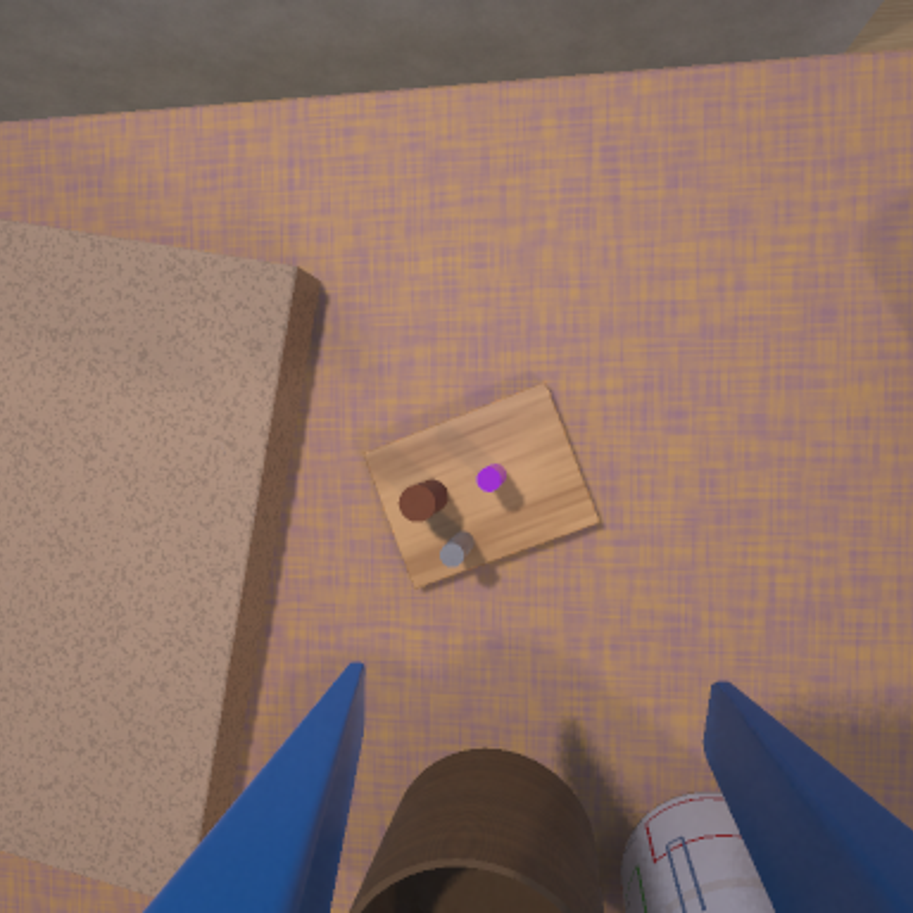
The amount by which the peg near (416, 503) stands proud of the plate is 31 millimeters.
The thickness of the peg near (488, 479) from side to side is 8 millimeters.
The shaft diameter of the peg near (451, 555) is 8 millimeters.
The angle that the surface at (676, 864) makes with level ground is 90°.
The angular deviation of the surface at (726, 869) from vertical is 0°.
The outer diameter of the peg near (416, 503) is 12 millimeters.
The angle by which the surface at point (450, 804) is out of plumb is 1°.
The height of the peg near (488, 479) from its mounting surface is 29 millimeters.
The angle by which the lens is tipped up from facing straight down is 8°.
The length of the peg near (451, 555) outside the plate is 31 millimeters.
